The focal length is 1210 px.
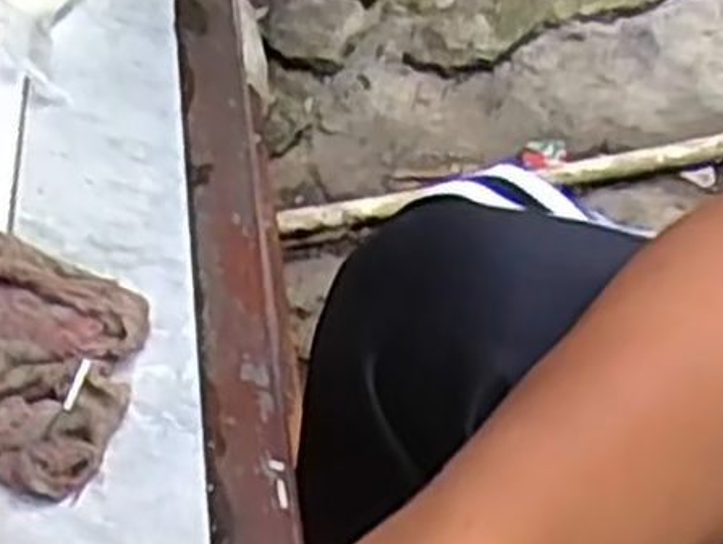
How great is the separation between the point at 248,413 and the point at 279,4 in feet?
3.545

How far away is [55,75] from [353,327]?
0.892 ft

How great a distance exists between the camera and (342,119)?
1.488m

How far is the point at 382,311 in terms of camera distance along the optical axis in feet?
1.472

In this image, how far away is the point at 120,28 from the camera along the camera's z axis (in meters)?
0.674

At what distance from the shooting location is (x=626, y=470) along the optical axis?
316mm

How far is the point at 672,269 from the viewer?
36.5 centimetres

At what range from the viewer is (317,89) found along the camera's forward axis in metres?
1.482

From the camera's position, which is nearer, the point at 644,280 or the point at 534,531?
the point at 534,531

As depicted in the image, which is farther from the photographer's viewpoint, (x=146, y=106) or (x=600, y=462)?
(x=146, y=106)

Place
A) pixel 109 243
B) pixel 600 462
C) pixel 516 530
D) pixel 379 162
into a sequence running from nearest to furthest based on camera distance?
pixel 516 530
pixel 600 462
pixel 109 243
pixel 379 162

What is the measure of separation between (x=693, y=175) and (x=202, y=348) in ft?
3.407

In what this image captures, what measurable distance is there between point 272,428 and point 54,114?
230mm

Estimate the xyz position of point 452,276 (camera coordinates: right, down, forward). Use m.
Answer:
(0.034, 0.002, 0.456)

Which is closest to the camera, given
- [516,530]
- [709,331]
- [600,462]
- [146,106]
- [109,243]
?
[516,530]

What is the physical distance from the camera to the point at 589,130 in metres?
1.508

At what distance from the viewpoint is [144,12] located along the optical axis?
67.6cm

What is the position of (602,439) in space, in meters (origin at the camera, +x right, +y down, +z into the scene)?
(0.063, 0.044, 0.317)

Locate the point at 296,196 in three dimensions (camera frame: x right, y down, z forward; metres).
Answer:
(-0.077, -0.090, 1.456)

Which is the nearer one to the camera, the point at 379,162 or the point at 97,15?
the point at 97,15

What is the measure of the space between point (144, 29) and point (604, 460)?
43.8cm

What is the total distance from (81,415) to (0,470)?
0.038 meters

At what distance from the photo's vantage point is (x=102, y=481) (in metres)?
0.487
